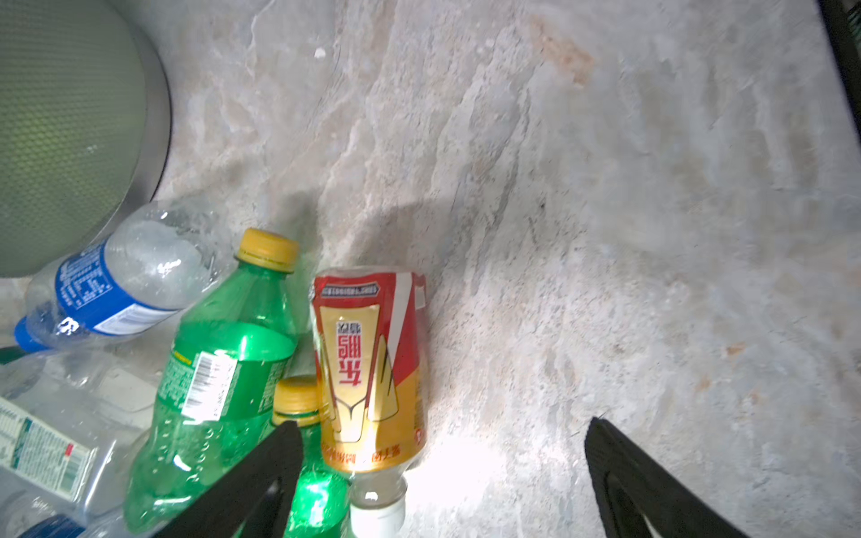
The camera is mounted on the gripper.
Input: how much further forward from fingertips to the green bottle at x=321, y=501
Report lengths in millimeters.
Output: ~30mm
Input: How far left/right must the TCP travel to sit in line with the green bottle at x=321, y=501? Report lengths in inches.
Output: 2.5in to the left
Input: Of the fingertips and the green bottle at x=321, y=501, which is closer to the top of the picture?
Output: the fingertips
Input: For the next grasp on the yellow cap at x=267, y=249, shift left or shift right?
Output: left
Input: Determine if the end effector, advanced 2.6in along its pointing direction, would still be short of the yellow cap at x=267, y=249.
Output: yes
